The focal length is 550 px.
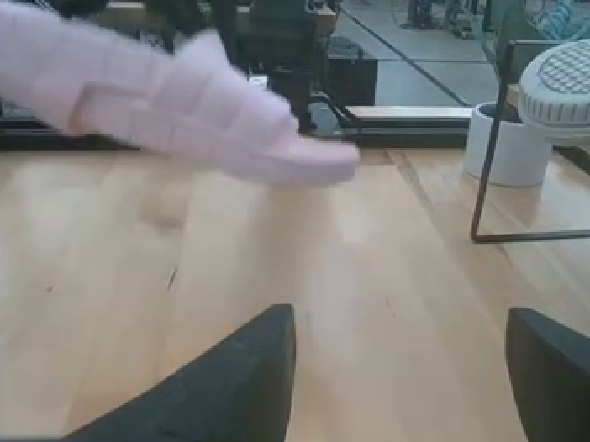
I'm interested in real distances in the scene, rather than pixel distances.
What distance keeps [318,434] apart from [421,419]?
0.207 ft

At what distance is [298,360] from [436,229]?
0.23 m

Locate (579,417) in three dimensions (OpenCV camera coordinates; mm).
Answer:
(41, 28, 73)

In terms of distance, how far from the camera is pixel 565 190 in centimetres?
61.5

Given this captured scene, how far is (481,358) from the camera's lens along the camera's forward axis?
36.5 centimetres

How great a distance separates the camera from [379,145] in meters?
0.72

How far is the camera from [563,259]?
479 mm

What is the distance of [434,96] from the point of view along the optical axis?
115.41 inches

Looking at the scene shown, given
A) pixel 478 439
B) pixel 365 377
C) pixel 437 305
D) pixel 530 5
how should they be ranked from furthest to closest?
pixel 530 5, pixel 437 305, pixel 365 377, pixel 478 439

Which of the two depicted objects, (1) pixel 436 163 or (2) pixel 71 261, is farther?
(1) pixel 436 163

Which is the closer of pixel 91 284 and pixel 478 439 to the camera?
pixel 478 439

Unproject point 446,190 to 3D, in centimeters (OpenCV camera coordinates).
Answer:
(17.2, -3.4, 60.8)

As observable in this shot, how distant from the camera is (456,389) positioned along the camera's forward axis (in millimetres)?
340

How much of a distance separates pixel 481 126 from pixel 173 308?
41.5 centimetres

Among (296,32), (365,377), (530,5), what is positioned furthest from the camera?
(296,32)

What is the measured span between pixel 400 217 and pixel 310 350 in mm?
223

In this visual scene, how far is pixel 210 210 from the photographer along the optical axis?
55.7cm

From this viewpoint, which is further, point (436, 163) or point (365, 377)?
point (436, 163)

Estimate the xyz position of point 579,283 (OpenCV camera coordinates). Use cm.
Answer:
(24.5, 5.3, 44.6)

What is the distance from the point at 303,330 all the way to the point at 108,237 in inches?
8.43

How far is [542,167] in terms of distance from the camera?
61.2 cm

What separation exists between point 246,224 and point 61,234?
162 mm

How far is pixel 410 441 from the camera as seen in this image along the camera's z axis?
0.996 ft
